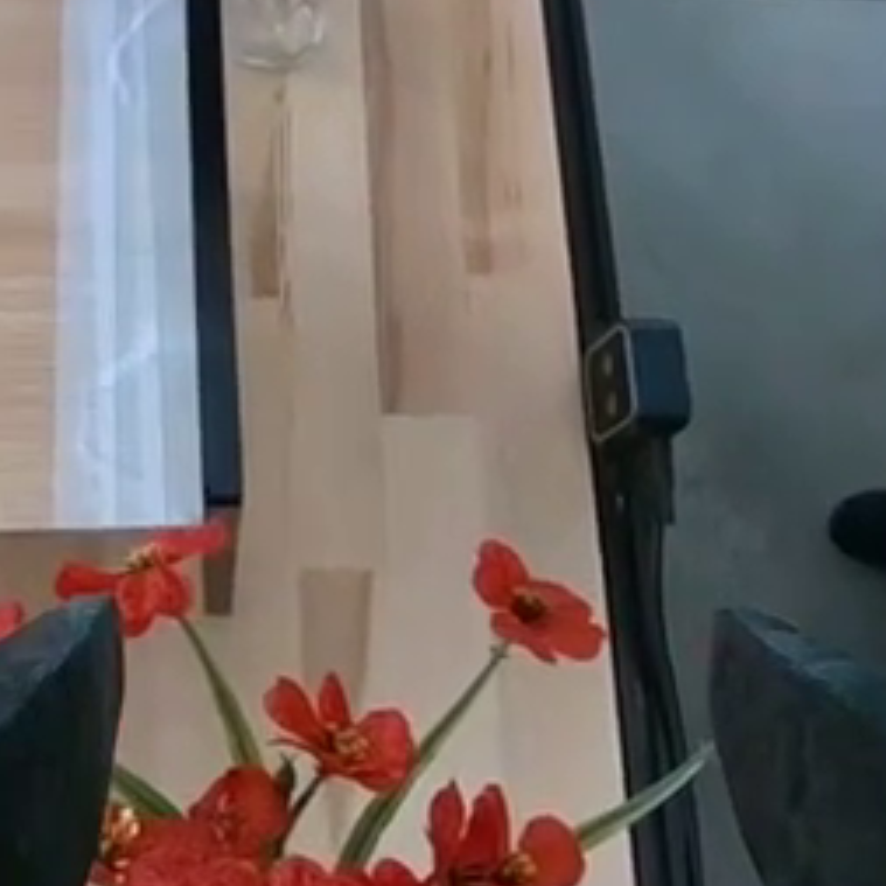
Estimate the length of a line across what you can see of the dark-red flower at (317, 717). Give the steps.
Physical size ≈ 3.3 cm
Edges: (268, 689), (408, 770)
Apparent size = sqrt((408 - 268)^2 + (770 - 689)^2) = 162 px
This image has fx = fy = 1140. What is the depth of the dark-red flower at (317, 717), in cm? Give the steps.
Depth = focal length * physical size / apparent size = 1140 * 3.3 / 162 = 23.2 cm
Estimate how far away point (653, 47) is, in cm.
159.5
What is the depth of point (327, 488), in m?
0.490
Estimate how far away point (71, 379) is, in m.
0.344
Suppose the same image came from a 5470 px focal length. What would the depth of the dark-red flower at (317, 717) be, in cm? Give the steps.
Depth = focal length * physical size / apparent size = 5470 * 3.3 / 162 = 111.4 cm
